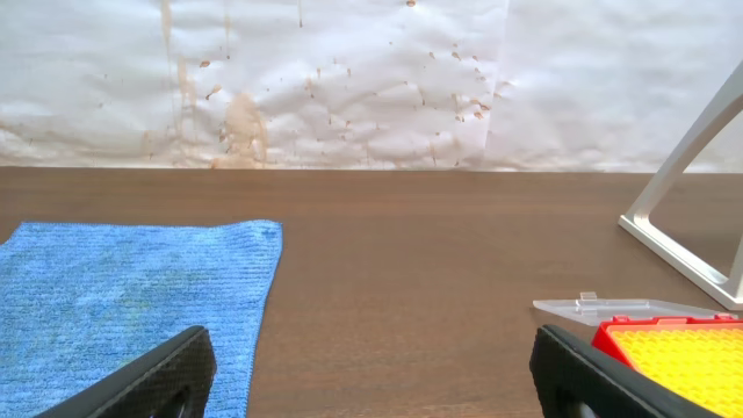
<question>Is the lid at pixel (589, 311) placed to the right of the hand?</question>
<answer>Yes.</answer>
<question>To keep away from the blue cloth at pixel (109, 286), should the gripper head left or head right?</question>
<answer>Right.</answer>
